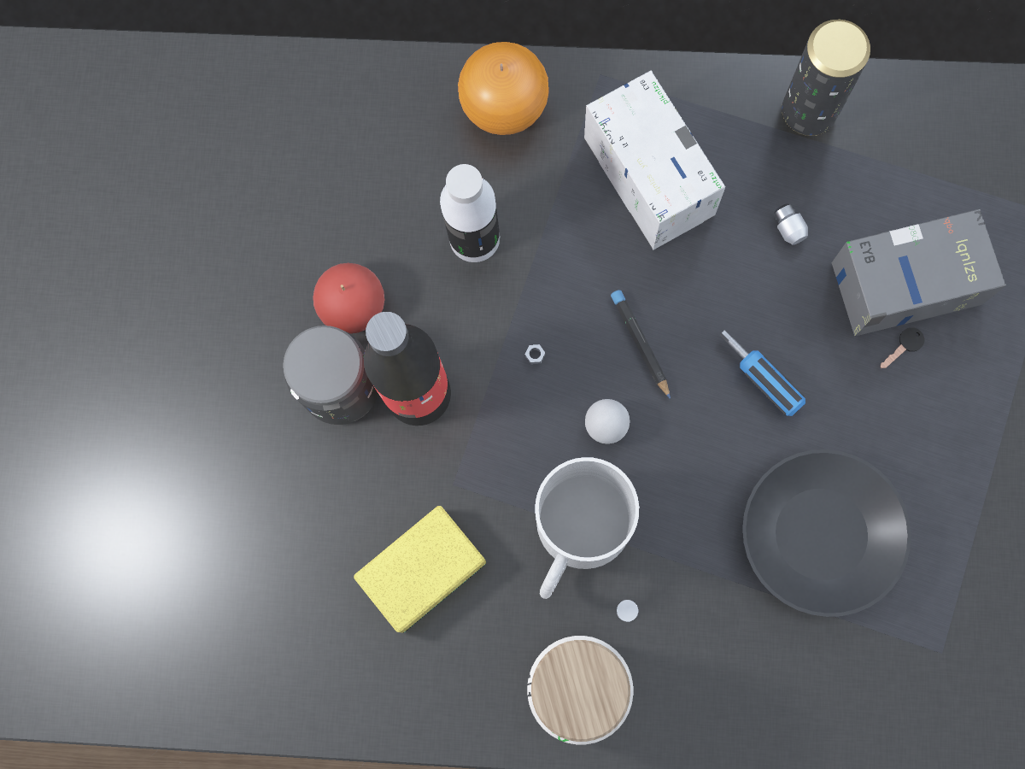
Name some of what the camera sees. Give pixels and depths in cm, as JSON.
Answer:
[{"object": "can", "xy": [825, 76], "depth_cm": 109.0}, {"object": "key", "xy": [906, 344], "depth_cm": 116.5}]

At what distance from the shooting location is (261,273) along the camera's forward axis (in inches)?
47.30

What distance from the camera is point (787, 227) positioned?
1172 mm

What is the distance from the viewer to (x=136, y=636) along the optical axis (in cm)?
113.6

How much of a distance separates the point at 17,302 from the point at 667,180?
61.3 cm

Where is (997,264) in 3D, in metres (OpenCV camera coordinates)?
(0.421, -0.104, 1.116)

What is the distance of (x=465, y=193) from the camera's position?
1.056 meters

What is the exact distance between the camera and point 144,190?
48.12 inches

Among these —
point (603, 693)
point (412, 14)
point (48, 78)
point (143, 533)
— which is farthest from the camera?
point (412, 14)

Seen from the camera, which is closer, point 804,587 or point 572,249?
point 804,587

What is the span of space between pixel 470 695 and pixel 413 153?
50.5 centimetres

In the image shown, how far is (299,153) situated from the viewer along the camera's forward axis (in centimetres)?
122.5

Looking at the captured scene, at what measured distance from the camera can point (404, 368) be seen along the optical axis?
3.280 feet

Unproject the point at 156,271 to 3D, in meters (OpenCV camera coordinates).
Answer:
(-0.334, -0.106, 1.205)

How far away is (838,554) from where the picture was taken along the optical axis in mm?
1127

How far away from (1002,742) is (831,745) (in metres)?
0.145

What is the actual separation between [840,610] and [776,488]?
0.118m

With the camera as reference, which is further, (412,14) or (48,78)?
(412,14)
